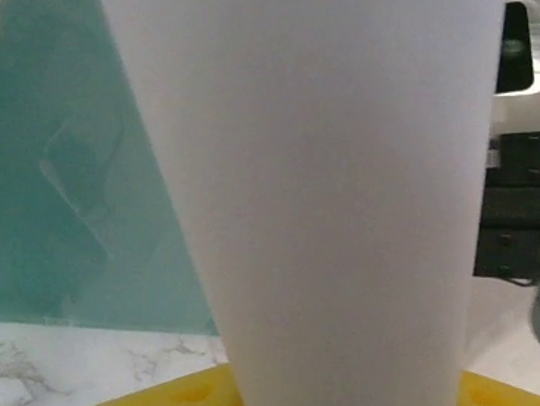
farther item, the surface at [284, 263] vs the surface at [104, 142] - the surface at [104, 142]
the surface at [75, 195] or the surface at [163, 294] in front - the surface at [75, 195]
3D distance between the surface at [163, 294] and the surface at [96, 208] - 7 centimetres
